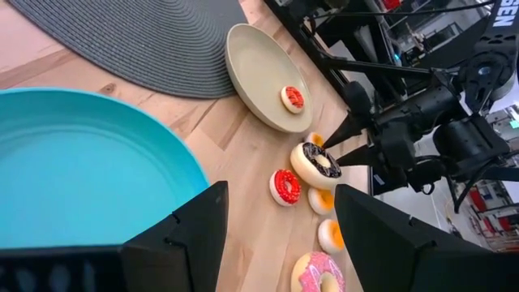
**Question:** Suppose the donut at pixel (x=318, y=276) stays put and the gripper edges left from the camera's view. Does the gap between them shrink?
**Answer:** No.

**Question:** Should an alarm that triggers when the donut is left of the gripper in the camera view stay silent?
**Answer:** Yes.

